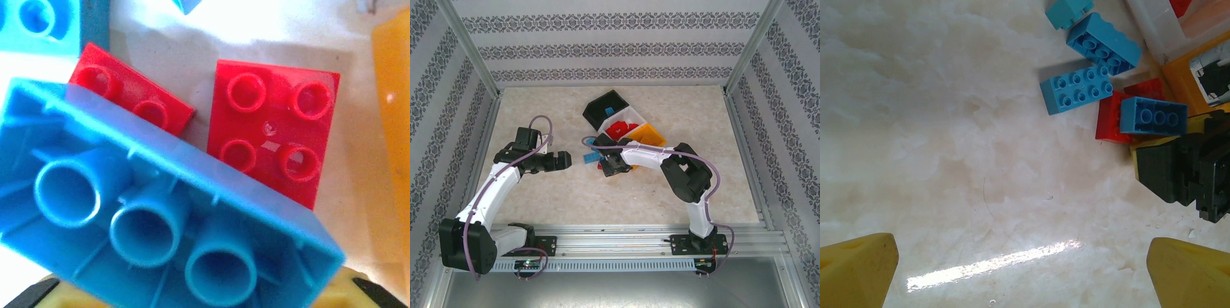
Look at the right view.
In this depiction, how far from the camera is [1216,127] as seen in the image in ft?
0.722

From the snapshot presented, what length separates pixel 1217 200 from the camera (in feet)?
0.613

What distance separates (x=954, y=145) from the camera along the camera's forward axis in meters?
0.206

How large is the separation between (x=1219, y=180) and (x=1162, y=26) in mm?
149

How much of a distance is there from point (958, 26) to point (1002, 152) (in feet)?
0.360

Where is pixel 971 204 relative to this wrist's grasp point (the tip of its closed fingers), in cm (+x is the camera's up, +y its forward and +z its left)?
(-0.6, 11.9, 4.3)

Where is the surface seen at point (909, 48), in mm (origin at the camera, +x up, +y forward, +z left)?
(83, 191, 85)

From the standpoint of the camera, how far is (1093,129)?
0.849 feet

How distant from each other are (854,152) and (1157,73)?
0.316m

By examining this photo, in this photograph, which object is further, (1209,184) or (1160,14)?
(1160,14)

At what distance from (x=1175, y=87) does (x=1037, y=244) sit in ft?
0.729

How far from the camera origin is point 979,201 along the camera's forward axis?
0.215 metres

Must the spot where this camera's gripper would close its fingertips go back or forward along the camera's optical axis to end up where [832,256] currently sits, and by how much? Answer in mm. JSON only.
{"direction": "back", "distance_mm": 22}

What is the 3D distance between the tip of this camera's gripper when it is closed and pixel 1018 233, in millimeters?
141

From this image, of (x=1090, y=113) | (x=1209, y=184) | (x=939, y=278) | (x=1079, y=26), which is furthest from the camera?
(x=1090, y=113)

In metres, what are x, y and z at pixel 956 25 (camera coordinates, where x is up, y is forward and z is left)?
(0.107, 0.204, 0.053)

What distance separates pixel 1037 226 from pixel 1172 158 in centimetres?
13.0

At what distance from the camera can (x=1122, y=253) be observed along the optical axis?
0.914 feet

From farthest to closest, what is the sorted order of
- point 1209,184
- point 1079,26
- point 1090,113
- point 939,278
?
point 1090,113 > point 1079,26 > point 939,278 > point 1209,184

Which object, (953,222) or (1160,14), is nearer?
(953,222)

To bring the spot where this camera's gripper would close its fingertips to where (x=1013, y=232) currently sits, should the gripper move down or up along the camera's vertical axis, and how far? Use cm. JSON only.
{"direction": "down", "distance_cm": 3.5}

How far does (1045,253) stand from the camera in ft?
0.791

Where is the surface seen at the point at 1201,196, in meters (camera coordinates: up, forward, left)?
(-0.031, 0.193, -0.140)

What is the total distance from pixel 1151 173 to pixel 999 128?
5.71 inches

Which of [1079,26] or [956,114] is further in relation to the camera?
[1079,26]

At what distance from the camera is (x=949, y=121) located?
0.670 ft

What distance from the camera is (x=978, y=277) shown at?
0.217m
